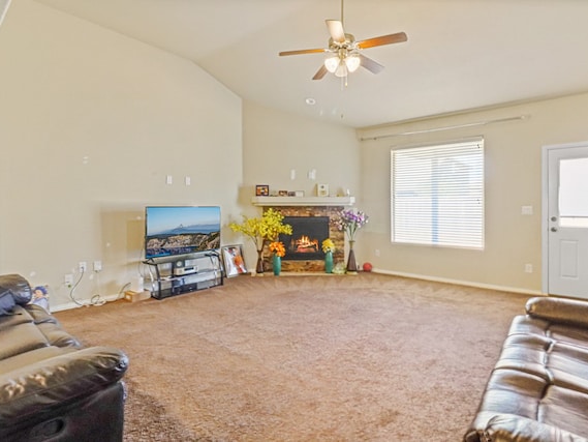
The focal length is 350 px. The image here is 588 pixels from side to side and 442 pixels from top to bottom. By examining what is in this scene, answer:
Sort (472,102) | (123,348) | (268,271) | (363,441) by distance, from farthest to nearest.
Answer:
1. (268,271)
2. (472,102)
3. (123,348)
4. (363,441)

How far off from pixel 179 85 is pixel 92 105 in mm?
1304

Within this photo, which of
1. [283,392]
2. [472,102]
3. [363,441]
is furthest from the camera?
[472,102]

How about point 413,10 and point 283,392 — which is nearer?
point 283,392

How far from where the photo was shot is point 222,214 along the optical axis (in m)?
5.88

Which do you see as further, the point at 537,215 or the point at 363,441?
the point at 537,215

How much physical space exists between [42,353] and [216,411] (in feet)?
3.23

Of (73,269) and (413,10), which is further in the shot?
(73,269)

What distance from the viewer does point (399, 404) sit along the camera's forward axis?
2.17 m

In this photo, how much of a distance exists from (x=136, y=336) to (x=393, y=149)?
4.89m

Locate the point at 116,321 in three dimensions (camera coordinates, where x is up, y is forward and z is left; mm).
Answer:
(-1070, 3770, 1896)

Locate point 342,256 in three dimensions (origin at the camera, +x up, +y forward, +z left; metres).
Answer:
(-0.65, 6.49, -0.90)

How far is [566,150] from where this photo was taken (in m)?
4.53

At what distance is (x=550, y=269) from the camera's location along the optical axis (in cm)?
471

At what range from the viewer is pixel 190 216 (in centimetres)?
502

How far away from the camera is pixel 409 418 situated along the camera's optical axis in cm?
202

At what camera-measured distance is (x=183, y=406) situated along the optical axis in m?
2.16

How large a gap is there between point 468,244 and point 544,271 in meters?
1.02

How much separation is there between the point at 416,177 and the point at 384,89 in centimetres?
171

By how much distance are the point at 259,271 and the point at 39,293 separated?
3.17 m

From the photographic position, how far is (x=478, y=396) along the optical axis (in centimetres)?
223

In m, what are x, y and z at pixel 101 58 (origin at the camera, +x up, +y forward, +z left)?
(2.01, 4.38, 2.38)

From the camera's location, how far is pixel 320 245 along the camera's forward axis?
21.0ft
